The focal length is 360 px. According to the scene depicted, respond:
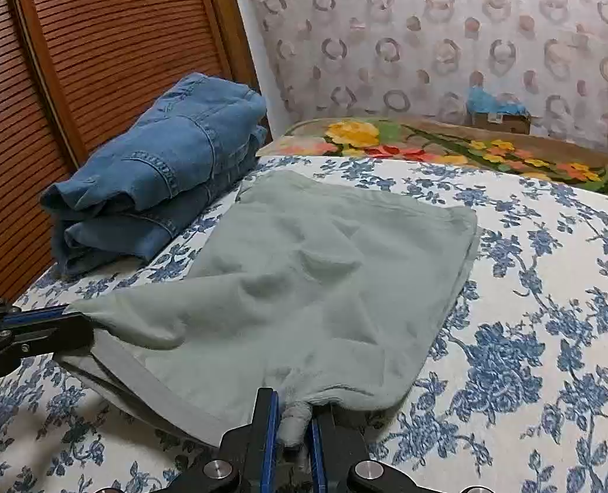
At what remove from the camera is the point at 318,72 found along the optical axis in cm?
195.4

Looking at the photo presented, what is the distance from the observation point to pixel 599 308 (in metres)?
0.180

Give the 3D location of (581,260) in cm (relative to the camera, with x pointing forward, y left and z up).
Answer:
(21.8, -20.8, 0.1)

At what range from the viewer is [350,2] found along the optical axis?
63.95 inches

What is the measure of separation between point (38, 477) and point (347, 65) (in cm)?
209.5

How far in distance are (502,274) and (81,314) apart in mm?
253

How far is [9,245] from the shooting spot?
0.627 meters

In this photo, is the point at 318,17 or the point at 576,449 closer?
the point at 576,449

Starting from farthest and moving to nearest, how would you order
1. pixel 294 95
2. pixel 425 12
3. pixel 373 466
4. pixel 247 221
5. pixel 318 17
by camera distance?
1. pixel 294 95
2. pixel 318 17
3. pixel 425 12
4. pixel 247 221
5. pixel 373 466

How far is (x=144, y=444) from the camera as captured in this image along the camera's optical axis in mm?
163

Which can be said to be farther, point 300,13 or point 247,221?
point 300,13

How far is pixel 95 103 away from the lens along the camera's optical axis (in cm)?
77.4

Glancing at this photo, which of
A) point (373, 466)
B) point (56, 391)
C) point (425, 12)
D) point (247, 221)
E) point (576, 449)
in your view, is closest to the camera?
point (373, 466)

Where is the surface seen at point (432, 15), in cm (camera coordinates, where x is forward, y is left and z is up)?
(149.1, -63.5, 119.1)

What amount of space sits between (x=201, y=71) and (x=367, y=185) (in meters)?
0.996

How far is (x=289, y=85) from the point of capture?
2.081m

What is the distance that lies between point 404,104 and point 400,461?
6.488 feet

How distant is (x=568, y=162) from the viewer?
936 millimetres

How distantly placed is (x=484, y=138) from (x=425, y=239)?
1.097 metres

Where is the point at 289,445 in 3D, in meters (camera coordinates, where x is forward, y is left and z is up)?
(0.088, 0.004, -0.053)

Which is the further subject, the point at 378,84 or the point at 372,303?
the point at 378,84

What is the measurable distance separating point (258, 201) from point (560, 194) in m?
0.293

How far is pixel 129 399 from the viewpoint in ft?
0.486
